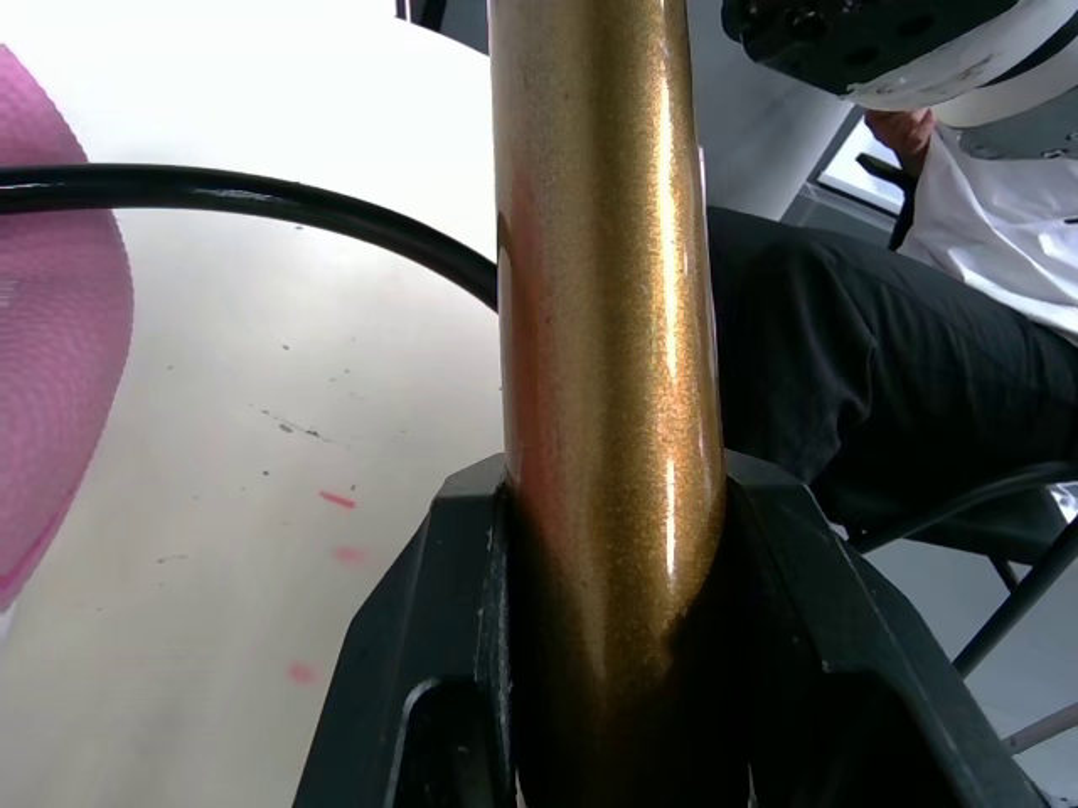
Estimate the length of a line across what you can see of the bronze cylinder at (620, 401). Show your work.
Real size ≈ 2.4 cm
Edge pixels: (505, 405), (717, 398)
Apparent size = √((717 − 505)² + (405 − 398)²) = 212 px
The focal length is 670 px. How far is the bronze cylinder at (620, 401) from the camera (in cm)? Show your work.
Depth = focal length × real size / apparent size = 670 × 2.4 / 212 = 7.6 cm
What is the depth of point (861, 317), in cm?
66.6
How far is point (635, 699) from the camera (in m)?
0.064
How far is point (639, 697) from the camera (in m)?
0.064
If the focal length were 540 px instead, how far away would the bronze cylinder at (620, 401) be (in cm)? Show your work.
Depth = focal length × real size / apparent size = 540 × 2.4 / 212 = 6.1 cm
